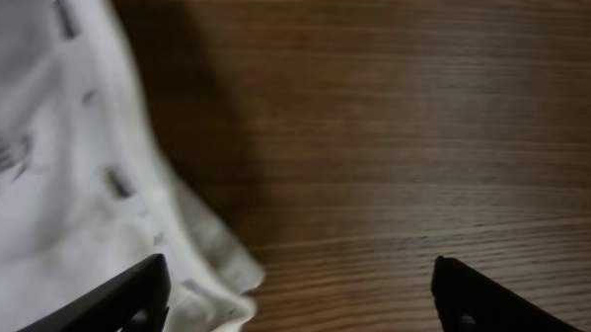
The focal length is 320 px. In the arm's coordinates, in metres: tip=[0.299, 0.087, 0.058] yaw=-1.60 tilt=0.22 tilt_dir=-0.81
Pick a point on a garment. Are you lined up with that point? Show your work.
Garment: at (97, 207)
Going straight down, the gripper lands at: (286, 185)
Error right in the picture: about -0.086 m
Error up in the picture: about -0.004 m
Picture right, in the arm's axes = (cos(yaw), sin(yaw)) = (cos(-1.60), sin(-1.60)) = (-0.029, -1.000)
Picture up, in the arm's axes = (-sin(yaw), cos(yaw)) = (1.000, -0.029)
Move = error right * picture right + error up * picture up = -0.086 * (-0.029, -1.000) + (-0.004) * (1.000, -0.029) = (-0.002, 0.086) m
Target = tip + move = (0.299, 0.087) + (-0.002, 0.086) = (0.297, 0.173) m
Length of the move = sqrt((-0.002)^2 + 0.086^2) = 0.086 m
Lined up (within 0.02 m)? 0.086 >= 0.02, so no
